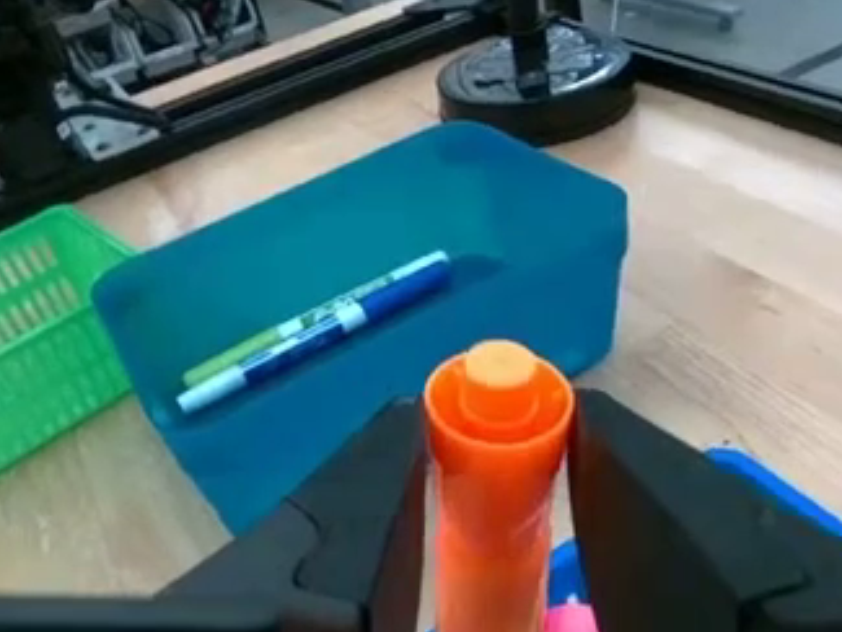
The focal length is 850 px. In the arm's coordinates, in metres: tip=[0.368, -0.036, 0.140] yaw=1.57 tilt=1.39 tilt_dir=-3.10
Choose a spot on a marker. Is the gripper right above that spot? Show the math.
Marker: pixel (498, 490)
Going straight down, the gripper lands at: (488, 422)
Offset right in the image ≈ 0.000 m
Offset up in the image ≈ -0.007 m
Image right, in the arm's axes = (cos(yaw), sin(yaw)) = (cos(1.57), sin(1.57)) = (0.001, 1.000)
Image up, in the arm's axes = (-sin(yaw), cos(yaw)) = (-1.000, 0.001)
Move = offset right × image right + offset up × image up = 0.000 × (0.001, 1.000) + (-0.007) × (-1.000, 0.001) = (0.007, 0.000) m
New position = tip + move = (0.368, -0.036) + (0.007, 0.000) = (0.375, -0.036) m
Length of the move = √(0.007² + 0.000²) = 0.007 m
Lined up (within 0.02 m)? 0.007 < 0.02, so yes
